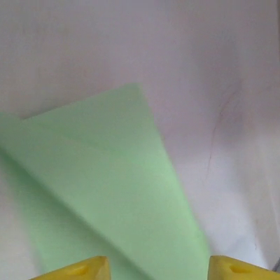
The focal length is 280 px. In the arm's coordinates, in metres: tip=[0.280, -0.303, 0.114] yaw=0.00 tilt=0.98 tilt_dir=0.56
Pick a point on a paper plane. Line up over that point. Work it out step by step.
Paper plane: at (112, 203)
Spot straight below the gripper: (20, 231)
Offset right in the image: about 0.069 m
Offset up in the image: about 0.010 m
Image right, in the arm's axes = (cos(yaw), sin(yaw)) = (cos(0.00), sin(0.00)) = (1.000, 0.000)
Image up, in the arm's axes = (-sin(yaw), cos(yaw)) = (0.000, 1.000)
Move = offset right * image right + offset up * image up = 0.069 * (1.000, 0.000) + 0.010 * (0.000, 1.000) = (0.069, 0.010) m
Goal = tip + move = (0.280, -0.303) + (0.069, 0.010) = (0.349, -0.293) m
Distance to move = sqrt(0.069^2 + 0.010^2) = 0.070 m
Lined up before the move (within 0.02 m)? 0.070 >= 0.02, so no
